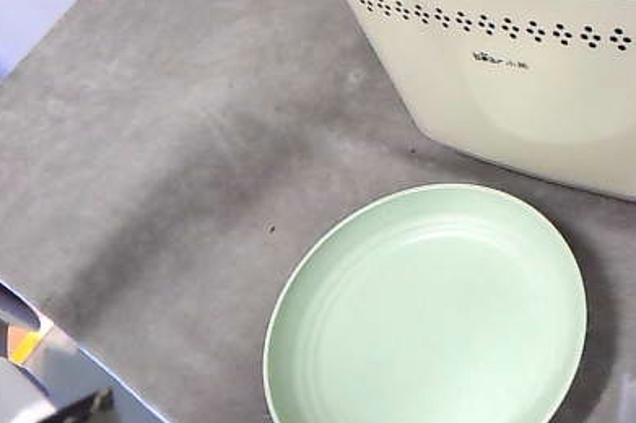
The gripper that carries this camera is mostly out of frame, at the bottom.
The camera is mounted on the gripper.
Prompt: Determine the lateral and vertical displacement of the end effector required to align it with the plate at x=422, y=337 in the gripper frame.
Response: Right 2.7 centimetres, then down 12.8 centimetres.

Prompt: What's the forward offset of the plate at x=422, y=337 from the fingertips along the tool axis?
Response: Approx. 28.3 centimetres.

